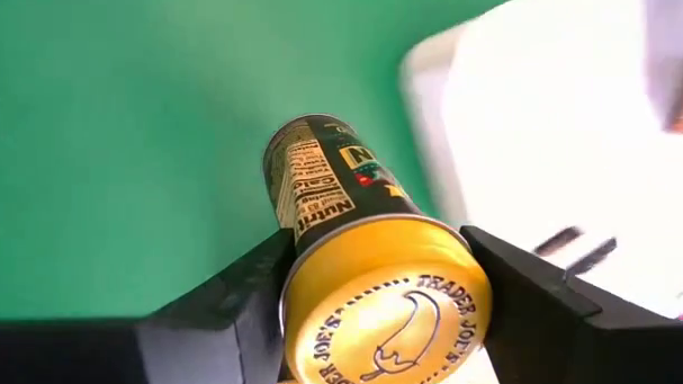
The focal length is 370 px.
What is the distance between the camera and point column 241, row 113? 252mm from the camera.
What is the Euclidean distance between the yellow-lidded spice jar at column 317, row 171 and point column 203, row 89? Straight line: 159mm.
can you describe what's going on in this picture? a dark gripper is holding a trader joe's jar with its yellow lid facing the camera and part of the nutrition label showing. behind it is a plain green surface, with a bright, blurry white object off to the right.
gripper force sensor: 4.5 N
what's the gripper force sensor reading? 4.5 N
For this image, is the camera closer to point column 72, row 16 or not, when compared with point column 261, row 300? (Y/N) N
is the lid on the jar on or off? it's on
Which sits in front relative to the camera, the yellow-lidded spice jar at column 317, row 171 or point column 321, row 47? Pretty sure it's the yellow-lidded spice jar at column 317, row 171.
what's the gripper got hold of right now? it's holding a small trader joe's jar with a yellow lid and a dark label.
